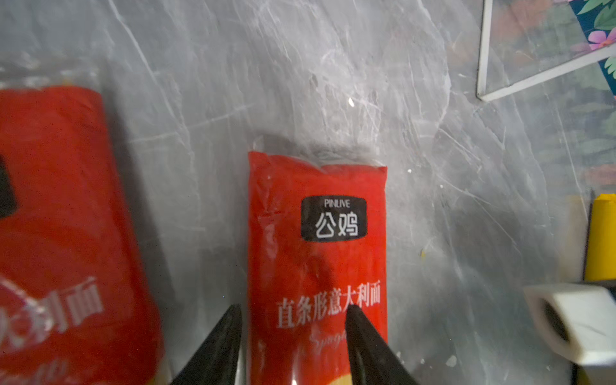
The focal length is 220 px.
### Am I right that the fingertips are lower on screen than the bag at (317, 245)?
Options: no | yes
yes

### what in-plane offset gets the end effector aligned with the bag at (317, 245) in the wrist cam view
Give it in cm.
1.2 cm right; 1.8 cm up.

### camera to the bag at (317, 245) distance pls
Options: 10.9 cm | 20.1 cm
10.9 cm

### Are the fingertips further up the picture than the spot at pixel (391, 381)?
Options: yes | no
yes

